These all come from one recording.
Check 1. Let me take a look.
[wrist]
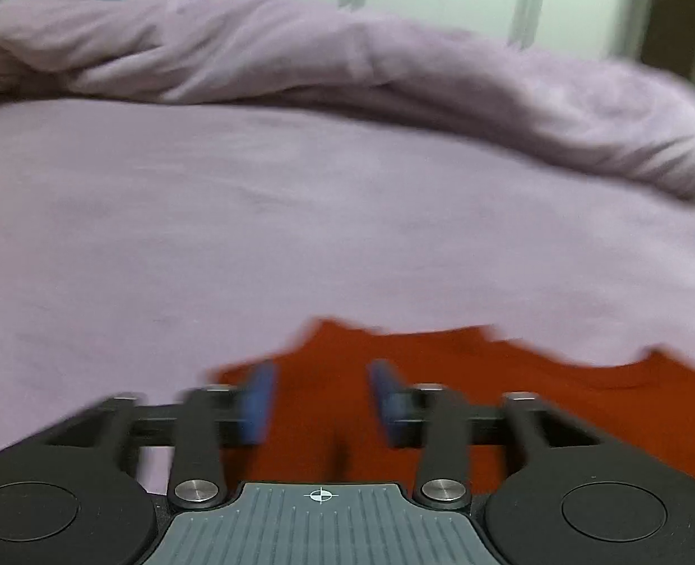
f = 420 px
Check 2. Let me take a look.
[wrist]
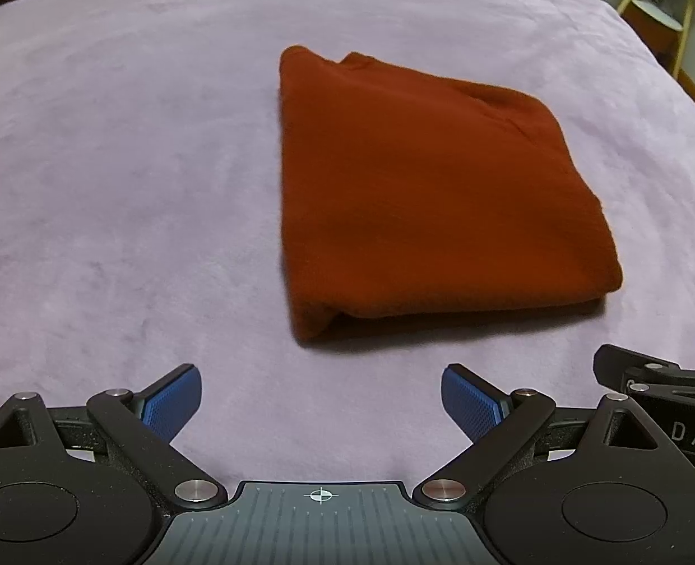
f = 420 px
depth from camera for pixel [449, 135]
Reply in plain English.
Estimated at 271 millimetres.
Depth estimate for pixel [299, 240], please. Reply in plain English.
Roughly 238 millimetres from the viewpoint.
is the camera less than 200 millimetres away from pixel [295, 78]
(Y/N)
N.
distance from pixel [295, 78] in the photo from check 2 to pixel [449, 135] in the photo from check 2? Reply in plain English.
About 130 millimetres.
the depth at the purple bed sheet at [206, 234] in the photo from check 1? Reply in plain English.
Estimated at 325 millimetres.
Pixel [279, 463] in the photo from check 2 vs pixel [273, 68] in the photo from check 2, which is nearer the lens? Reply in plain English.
Pixel [279, 463] in the photo from check 2.
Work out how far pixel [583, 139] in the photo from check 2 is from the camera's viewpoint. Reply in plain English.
Its depth is about 361 millimetres.
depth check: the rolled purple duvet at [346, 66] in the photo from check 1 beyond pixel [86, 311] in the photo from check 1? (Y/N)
Y.
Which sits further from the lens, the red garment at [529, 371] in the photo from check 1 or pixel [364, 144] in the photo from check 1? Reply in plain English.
Pixel [364, 144] in the photo from check 1 is the farther one.
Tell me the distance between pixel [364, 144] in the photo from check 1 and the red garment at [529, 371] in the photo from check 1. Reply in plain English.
Just about 369 millimetres.
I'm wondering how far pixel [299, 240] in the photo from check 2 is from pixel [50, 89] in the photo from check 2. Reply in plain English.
Just about 390 millimetres.
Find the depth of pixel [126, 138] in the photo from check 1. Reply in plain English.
Somewhere near 461 millimetres.
